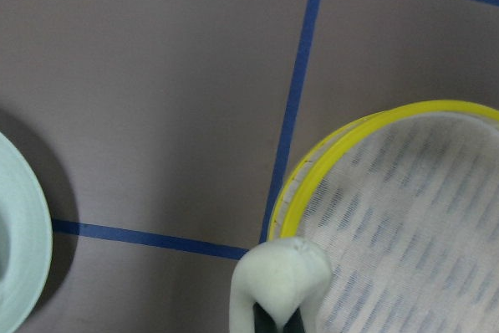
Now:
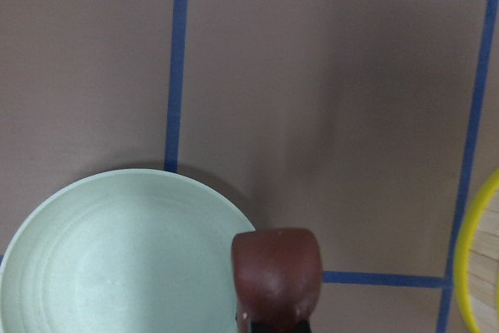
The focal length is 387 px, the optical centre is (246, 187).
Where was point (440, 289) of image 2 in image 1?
hidden
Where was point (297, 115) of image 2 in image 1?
[103, 61]
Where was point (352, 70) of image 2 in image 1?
[164, 21]
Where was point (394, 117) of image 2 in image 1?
[207, 74]
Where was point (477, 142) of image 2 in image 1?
[298, 110]
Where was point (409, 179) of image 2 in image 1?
[222, 141]
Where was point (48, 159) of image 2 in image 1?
out of view
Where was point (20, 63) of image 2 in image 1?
out of view
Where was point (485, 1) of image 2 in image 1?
out of view
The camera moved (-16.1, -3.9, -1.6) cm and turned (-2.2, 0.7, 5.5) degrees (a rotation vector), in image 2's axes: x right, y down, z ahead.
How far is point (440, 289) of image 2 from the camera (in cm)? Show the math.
Same point in image 1: hidden, so can't triangulate
Depth by eye ≈ 33.2 cm
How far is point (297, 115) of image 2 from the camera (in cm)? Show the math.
Same point in image 1: (103, 61)
Lens distortion: small
With the camera's turn undone = (103, 61) rotated by (2.2, -0.7, -5.5) degrees = (83, 59)
Shift in x = 83 − 297 = -214 px
Pixels from centre = 83 − 246 = -163 px
Depth = (focal length × move right − pixels from centre × move ahead) ÷ shift = (387 × (-16.1) − (-163) × (-1.6)) ÷ (-214) = (-6230.7 − 260.8) ÷ (-214) = -6491.5 ÷ (-214) = 30.3 cm
